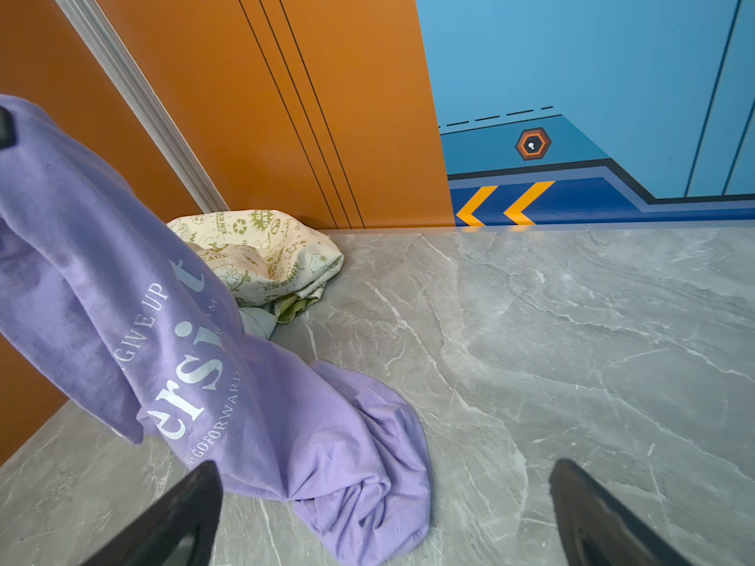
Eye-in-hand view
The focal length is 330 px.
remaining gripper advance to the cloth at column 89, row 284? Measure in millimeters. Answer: 101
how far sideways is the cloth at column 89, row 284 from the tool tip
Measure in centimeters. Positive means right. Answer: -15.9
